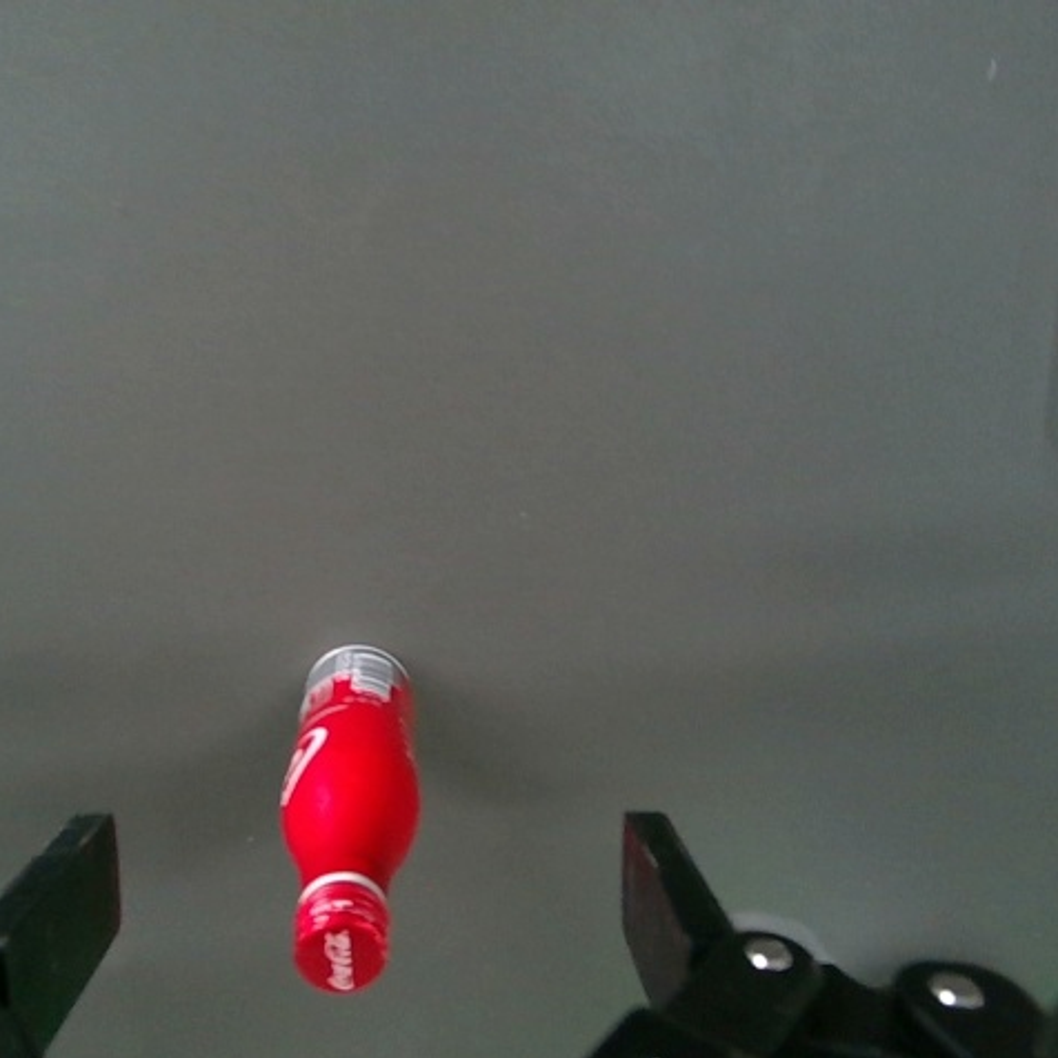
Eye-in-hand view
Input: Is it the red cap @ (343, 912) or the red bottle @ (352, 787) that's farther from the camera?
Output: the red bottle
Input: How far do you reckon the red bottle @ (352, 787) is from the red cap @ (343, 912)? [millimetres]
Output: 57 mm
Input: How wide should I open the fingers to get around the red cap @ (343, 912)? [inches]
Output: 1 in
